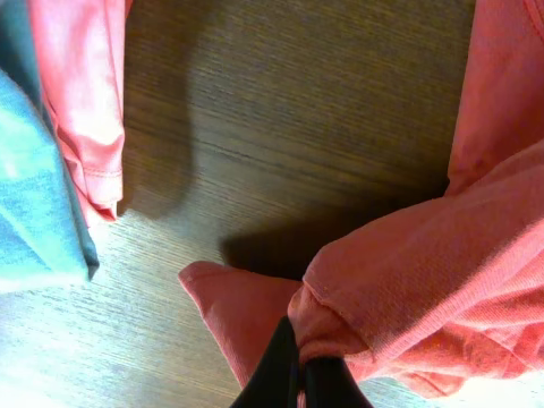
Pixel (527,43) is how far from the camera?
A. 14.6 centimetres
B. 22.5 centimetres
A.
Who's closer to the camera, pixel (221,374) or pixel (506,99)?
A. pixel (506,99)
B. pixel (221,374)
A.
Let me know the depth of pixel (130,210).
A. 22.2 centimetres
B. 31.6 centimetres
A.
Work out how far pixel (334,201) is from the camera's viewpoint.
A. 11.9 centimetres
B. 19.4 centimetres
B.
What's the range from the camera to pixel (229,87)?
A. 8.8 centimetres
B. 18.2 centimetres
B.
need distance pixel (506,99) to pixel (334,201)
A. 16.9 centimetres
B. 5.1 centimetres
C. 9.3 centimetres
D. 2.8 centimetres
C.
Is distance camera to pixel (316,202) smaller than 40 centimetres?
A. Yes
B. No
A.
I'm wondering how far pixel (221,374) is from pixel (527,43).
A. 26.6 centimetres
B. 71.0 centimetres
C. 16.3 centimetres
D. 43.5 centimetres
A.
